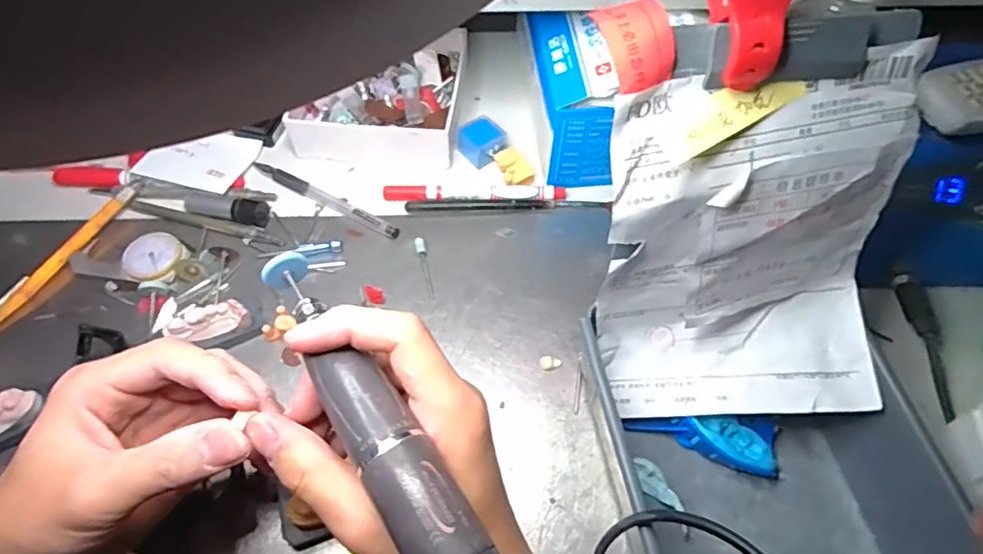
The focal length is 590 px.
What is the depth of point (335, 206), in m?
0.44
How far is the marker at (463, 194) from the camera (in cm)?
44.2
